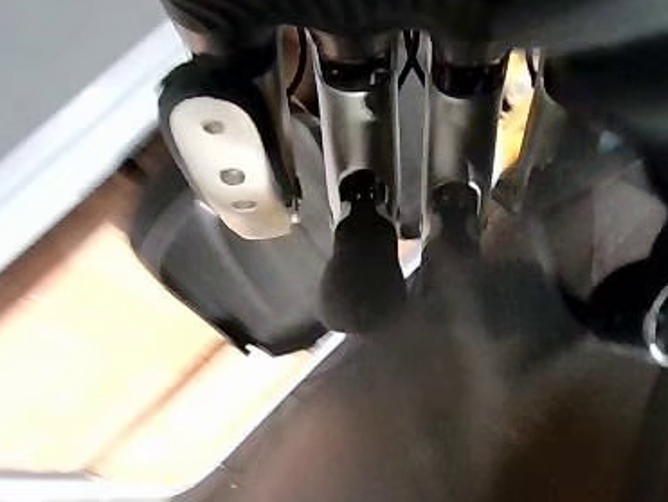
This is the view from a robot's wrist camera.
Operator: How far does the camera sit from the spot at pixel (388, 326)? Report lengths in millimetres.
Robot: 98 mm
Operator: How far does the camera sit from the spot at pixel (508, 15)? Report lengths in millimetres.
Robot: 62 mm
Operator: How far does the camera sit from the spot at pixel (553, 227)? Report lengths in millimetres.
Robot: 79 mm
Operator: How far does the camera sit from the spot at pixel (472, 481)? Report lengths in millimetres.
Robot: 85 mm
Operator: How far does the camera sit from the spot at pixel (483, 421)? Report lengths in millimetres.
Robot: 88 mm
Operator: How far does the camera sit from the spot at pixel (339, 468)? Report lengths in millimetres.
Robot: 92 mm
